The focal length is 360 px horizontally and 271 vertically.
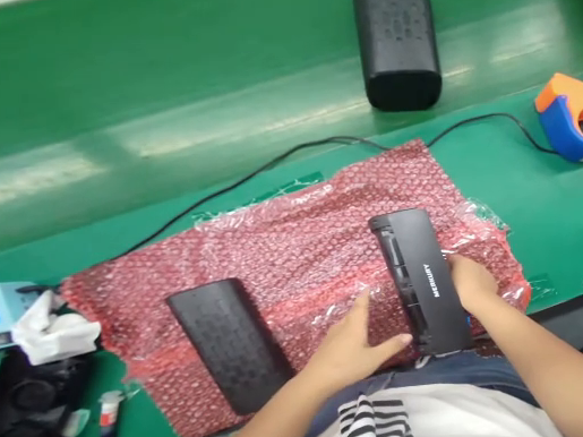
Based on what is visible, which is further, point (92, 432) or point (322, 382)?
point (92, 432)

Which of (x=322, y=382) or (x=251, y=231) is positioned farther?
(x=251, y=231)

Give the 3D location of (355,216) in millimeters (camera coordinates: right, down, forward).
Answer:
(84, -6, 507)

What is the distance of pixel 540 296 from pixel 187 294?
1.562 feet

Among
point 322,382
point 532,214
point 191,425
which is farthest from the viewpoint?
point 191,425

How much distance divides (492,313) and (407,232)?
15.2 centimetres

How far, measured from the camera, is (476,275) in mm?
379

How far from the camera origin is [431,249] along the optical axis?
38.3 centimetres

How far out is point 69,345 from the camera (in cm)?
55.5

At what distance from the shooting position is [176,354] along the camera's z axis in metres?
0.544

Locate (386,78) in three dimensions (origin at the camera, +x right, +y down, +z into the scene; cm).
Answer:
(11.5, -22.4, 46.6)

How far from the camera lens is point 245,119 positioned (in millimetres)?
592

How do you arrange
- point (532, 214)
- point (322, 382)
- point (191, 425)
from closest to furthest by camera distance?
point (322, 382) < point (532, 214) < point (191, 425)

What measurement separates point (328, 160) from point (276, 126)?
95 mm

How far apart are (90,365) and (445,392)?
0.489 meters

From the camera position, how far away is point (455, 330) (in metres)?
0.355

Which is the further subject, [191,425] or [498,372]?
[191,425]

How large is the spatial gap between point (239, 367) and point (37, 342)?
0.758 feet

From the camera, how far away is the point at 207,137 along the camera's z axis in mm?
601

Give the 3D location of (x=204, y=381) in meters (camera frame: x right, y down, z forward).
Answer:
(-0.117, 0.295, 0.528)

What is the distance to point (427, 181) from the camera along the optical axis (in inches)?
19.26

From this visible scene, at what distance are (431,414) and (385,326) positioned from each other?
20.6cm

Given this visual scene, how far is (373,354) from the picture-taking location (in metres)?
0.337
